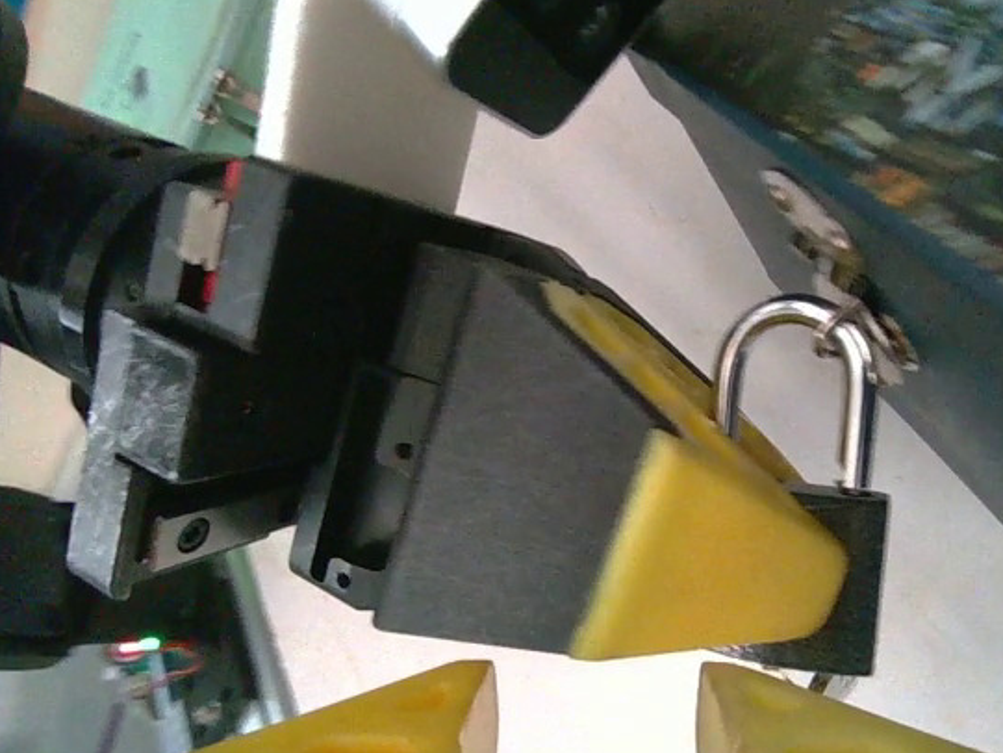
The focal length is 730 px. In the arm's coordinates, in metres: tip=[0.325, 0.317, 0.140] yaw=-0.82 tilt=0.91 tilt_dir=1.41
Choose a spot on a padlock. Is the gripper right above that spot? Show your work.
Padlock: at (863, 599)
Going straight down, the gripper lands at: (890, 643)
Gap right in the picture ≈ 0.023 m (as if seen from straight overhead; perspective puts the point's pixel left of the landing spot)
Gap up in the picture ≈ 0.013 m
Picture right, in the arm's axes = (cos(yaw), sin(yaw)) = (cos(-0.82), sin(-0.82)) = (0.682, -0.731)
Picture up, in the arm's axes = (-sin(yaw), cos(yaw)) = (0.731, 0.682)
Move = gap right · picture right + gap up · picture up = 0.023 · (0.682, -0.731) + 0.013 · (0.731, 0.682) = (0.025, -0.008) m
Goal = tip + move = (0.325, 0.317) + (0.025, -0.008) = (0.350, 0.309) m
Distance to move = √(0.025² + (-0.008)²) = 0.026 m
Lined up (within 0.02 m)? 0.026 ≥ 0.02, so no
